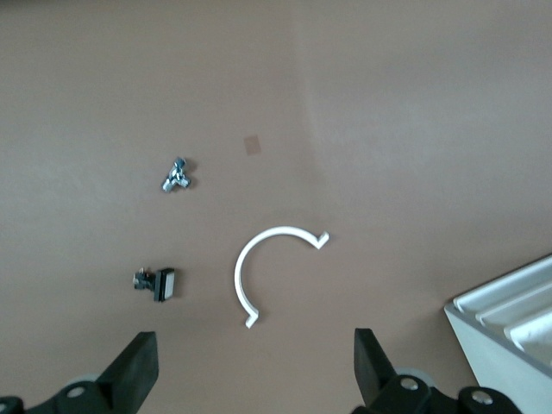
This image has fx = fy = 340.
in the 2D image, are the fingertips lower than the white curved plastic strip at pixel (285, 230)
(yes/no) yes
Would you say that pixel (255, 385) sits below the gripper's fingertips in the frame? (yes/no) yes
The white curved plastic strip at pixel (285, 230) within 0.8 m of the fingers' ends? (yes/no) yes
